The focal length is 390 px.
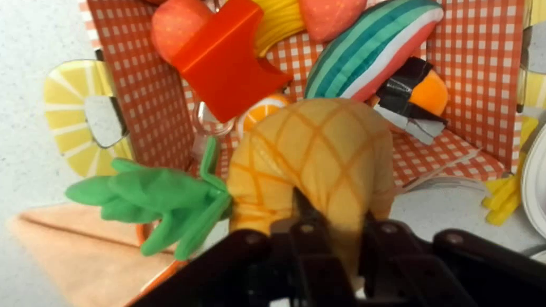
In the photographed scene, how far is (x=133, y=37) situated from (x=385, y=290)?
0.761 feet

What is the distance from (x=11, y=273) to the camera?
0.398 metres

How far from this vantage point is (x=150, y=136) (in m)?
0.275

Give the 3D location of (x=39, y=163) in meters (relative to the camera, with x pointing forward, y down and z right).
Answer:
(0.358, 0.009, -0.222)

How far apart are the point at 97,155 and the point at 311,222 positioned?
172 millimetres

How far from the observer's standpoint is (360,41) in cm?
25.9

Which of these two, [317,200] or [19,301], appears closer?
[317,200]

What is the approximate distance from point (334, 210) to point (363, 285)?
27mm

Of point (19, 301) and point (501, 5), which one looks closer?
point (501, 5)

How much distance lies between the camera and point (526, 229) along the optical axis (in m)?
0.407

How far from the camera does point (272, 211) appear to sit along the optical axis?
0.163 m

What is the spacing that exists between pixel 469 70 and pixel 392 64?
0.198 ft

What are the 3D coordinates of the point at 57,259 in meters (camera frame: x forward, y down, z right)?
(0.367, 0.104, -0.212)

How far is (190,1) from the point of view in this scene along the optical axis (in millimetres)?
275

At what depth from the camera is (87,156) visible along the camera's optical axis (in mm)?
244

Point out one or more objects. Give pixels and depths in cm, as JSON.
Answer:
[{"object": "watermelon slice", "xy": [376, 47], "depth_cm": 25.3}]

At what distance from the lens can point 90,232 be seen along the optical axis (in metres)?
0.371
